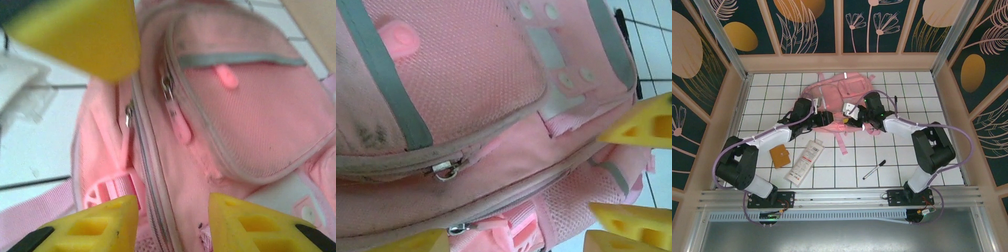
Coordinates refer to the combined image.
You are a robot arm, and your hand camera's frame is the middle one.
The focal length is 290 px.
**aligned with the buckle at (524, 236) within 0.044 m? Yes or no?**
No.

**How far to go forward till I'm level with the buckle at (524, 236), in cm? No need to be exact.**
6

